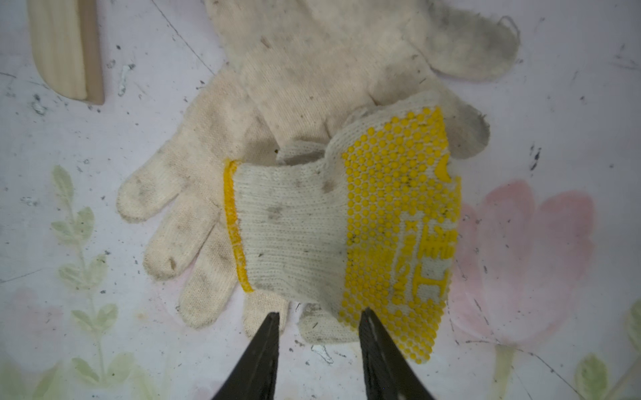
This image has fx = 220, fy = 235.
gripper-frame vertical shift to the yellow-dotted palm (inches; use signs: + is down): -1
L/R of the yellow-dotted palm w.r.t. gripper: right
